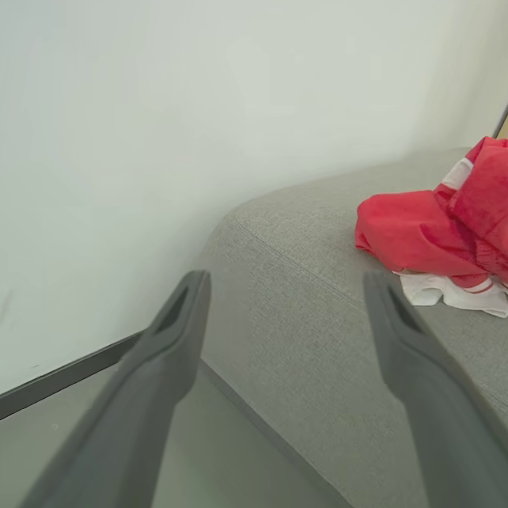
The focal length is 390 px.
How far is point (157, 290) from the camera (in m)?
0.631
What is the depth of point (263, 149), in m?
0.632
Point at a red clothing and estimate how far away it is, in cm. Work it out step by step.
Position in the image: (490, 227)
Endpoints: (469, 286), (491, 138)
Span in the image = sqrt((491 - 469)^2 + (286 - 138)^2) = 150 px
Actual span: about 13.8 cm
Distance from the camera = focal length * actual span / span in the image = 390 * 13.8 / 150 = 35.9 cm
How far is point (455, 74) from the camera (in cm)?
104.6
